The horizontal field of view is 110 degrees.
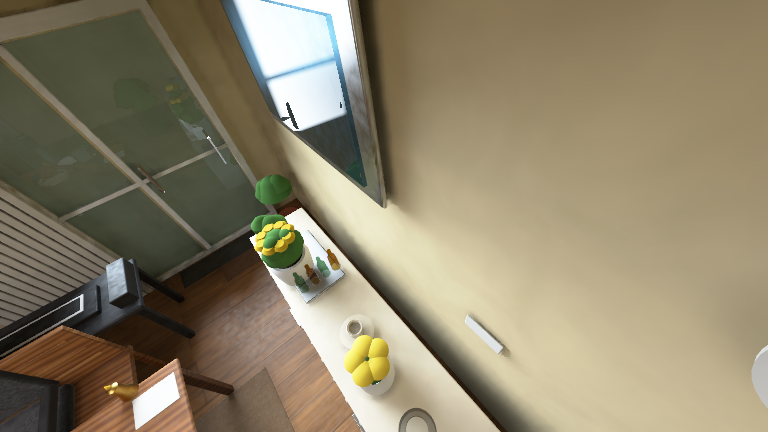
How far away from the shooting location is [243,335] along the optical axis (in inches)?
101.32

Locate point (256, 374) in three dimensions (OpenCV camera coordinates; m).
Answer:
(-1.101, 1.368, 2.323)

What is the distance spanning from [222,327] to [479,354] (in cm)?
243.3

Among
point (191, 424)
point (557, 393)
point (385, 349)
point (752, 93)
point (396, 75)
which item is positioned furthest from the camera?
point (191, 424)

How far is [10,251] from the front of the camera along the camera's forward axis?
203.4 cm

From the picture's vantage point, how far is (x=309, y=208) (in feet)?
11.152

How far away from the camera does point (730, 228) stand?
15.82 inches

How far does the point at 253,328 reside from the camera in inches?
102.67

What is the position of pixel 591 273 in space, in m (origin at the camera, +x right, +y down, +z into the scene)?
(0.491, 0.136, 0.637)

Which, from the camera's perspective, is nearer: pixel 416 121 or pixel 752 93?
pixel 752 93

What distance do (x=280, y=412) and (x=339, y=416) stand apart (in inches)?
18.72

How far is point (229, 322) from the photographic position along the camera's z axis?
2675mm

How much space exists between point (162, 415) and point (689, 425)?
2319 millimetres

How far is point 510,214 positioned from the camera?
0.738 metres

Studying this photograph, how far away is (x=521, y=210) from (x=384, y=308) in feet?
4.411

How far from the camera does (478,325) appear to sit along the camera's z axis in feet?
4.143

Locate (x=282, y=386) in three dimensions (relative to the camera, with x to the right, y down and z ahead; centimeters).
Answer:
(-85.0, 142.8, 225.4)

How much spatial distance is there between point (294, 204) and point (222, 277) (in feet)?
4.025

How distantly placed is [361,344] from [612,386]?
0.987m

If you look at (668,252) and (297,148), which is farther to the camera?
(297,148)

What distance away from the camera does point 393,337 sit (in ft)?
5.570

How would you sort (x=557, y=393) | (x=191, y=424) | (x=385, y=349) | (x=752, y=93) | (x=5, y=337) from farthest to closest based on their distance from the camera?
1. (x=5, y=337)
2. (x=191, y=424)
3. (x=385, y=349)
4. (x=557, y=393)
5. (x=752, y=93)

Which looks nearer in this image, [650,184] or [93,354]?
[650,184]
